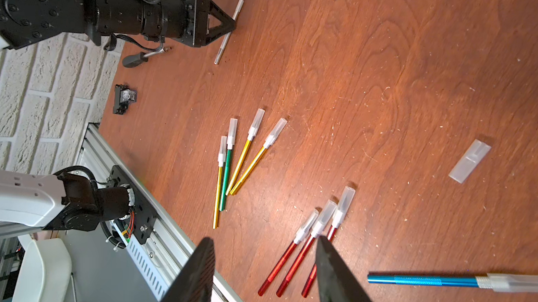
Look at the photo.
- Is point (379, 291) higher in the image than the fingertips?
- no
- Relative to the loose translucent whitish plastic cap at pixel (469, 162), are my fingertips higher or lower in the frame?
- lower
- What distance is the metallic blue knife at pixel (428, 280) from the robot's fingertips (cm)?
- 22.4 cm
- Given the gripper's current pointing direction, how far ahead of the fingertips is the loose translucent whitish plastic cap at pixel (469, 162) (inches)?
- 4.6 in
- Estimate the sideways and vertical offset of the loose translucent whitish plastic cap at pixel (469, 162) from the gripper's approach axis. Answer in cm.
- 19.1 cm to the right and 4.2 cm down
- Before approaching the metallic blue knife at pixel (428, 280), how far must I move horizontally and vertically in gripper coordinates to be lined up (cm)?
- 15.7 cm to the right and 14.2 cm down
